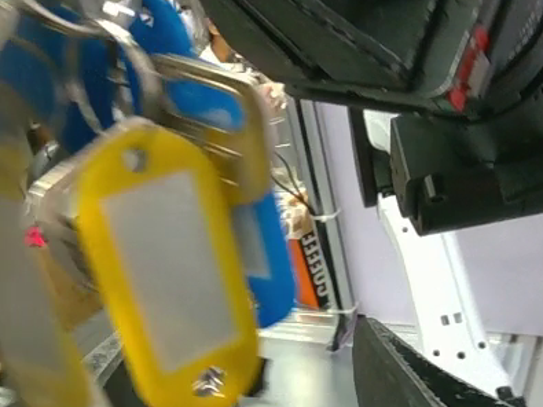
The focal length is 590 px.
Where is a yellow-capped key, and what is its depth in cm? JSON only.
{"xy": [156, 235], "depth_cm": 7.8}
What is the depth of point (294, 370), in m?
0.79
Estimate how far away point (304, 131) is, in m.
0.73
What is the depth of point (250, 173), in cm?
8.3
